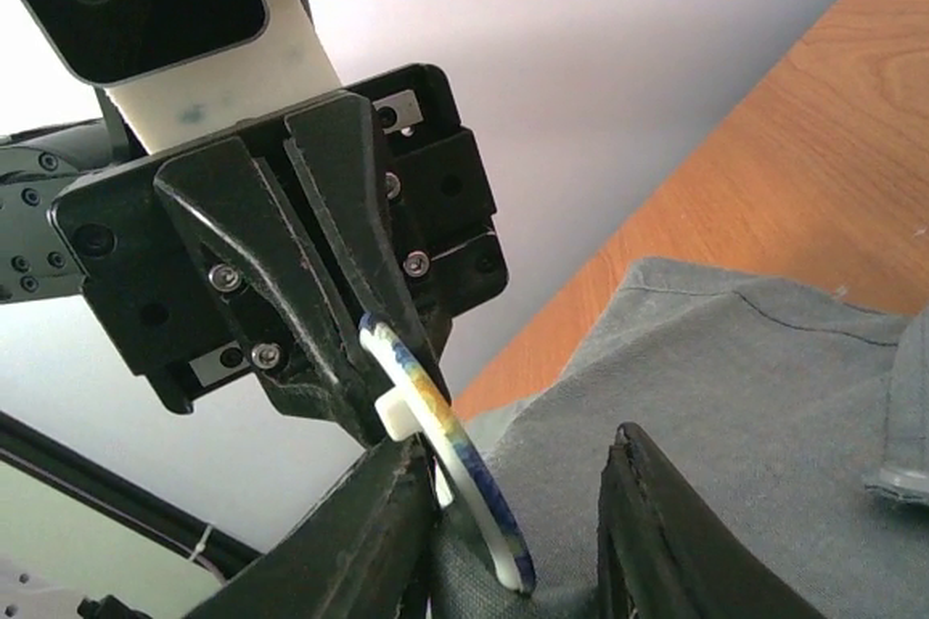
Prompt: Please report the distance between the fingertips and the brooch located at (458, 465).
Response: About 2.8 cm.

